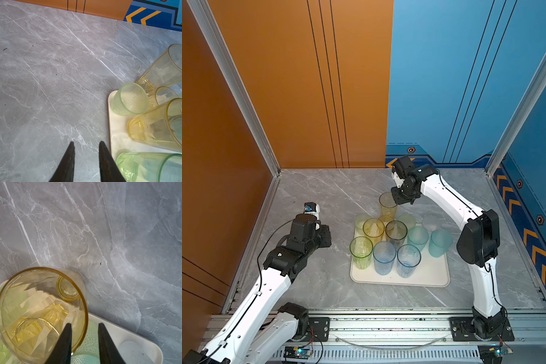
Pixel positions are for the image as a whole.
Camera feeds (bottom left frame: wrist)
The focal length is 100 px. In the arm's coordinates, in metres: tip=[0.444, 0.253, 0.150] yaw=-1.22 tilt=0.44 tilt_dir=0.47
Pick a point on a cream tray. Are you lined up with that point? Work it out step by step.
Cream tray: at (141, 337)
Going straight down, the gripper lands at: (85, 328)
Error right in the picture ≈ 0.113 m
Error up in the picture ≈ -0.092 m
Picture right, in the arm's axes = (cos(yaw), sin(yaw)) = (cos(-1.22), sin(-1.22)) = (0.344, -0.939)
Picture up, in the arm's axes = (-sin(yaw), cos(yaw)) = (0.939, 0.344)
Move = error right * picture right + error up * picture up = 0.113 * (0.344, -0.939) + (-0.092) * (0.939, 0.344) = (-0.048, -0.138) m
New position = tip + move = (0.444, 0.253) + (-0.048, -0.138) = (0.396, 0.115) m
Distance to move = sqrt((-0.048)^2 + (-0.138)^2) = 0.146 m
Lined up (within 0.02 m)? 0.146 >= 0.02, so no
